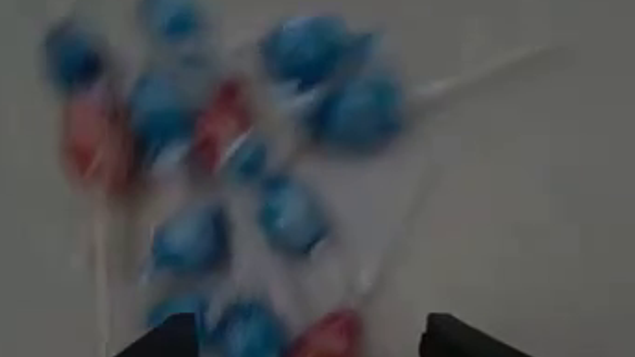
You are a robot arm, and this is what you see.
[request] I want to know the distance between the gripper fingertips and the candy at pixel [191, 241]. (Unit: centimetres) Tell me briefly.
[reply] The gap between the jaw tips and the candy at pixel [191, 241] is about 8.7 centimeters.
